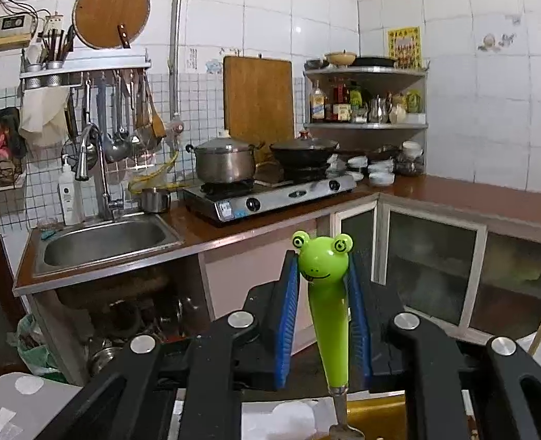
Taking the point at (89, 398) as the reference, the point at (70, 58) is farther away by 95.4 centimeters.
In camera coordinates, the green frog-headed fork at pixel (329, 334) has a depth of 11.9 centimeters.
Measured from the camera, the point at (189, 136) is 146.9 centimeters away.
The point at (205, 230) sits 110.0 centimeters from the camera.
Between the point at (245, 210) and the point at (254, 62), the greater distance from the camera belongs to the point at (254, 62).
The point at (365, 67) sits 157.8 centimeters from the camera.
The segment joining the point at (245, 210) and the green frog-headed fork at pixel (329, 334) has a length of 102.7 centimeters.
